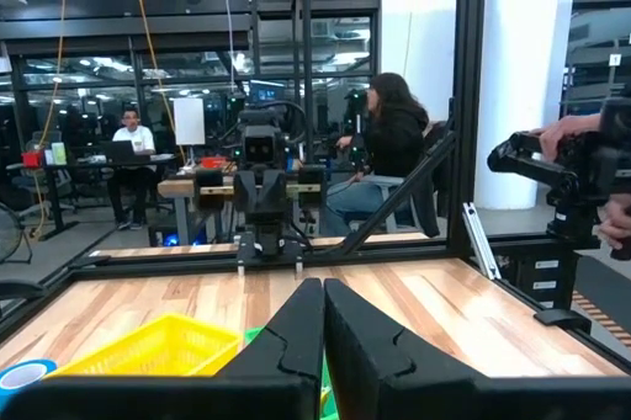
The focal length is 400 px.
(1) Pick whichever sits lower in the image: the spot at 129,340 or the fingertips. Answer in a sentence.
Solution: The spot at 129,340 is lower in the image.
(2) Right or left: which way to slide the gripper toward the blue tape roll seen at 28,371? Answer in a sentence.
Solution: For the blue tape roll seen at 28,371, it's left.
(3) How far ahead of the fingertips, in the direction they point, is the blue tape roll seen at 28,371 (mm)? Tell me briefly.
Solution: 241 millimeters ahead.
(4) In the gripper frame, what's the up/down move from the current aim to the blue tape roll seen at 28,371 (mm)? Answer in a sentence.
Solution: That's 231 millimeters down, gripper frame.
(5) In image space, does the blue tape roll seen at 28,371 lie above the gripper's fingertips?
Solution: No.
